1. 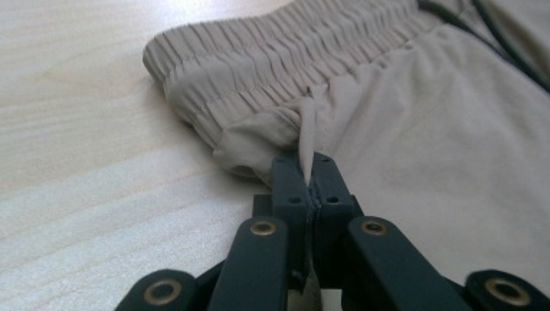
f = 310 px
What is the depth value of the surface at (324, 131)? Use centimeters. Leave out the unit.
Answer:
11.7
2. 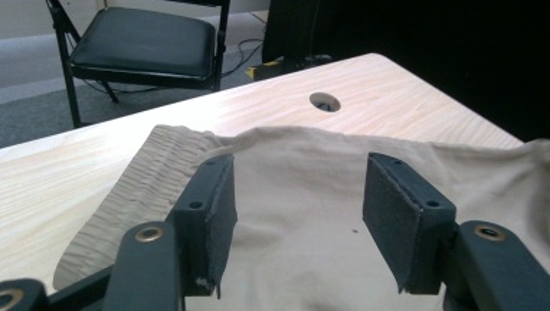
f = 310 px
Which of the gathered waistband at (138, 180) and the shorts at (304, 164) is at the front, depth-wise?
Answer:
gathered waistband
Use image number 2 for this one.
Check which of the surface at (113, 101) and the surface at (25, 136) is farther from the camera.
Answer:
surface at (113, 101)
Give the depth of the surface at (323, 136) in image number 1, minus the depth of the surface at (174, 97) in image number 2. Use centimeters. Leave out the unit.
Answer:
-132.0
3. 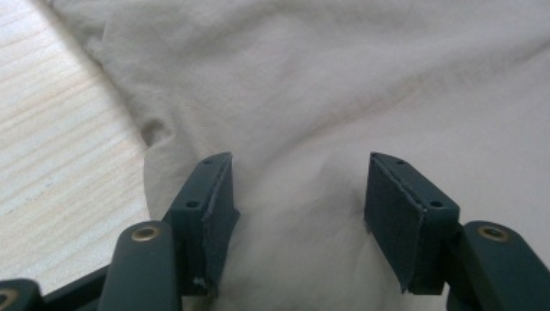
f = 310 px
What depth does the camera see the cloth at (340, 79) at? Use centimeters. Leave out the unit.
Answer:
13.5
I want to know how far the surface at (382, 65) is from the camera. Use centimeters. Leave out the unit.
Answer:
14.6
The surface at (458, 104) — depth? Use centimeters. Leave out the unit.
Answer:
15.2
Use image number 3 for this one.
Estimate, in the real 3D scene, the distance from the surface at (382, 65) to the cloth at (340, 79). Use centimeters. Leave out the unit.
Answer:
2.6
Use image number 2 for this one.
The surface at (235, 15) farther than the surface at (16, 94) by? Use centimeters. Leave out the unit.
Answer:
52.4
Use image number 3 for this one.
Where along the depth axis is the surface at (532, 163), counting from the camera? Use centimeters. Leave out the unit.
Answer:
14.1
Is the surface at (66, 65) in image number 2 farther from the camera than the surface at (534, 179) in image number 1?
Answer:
yes
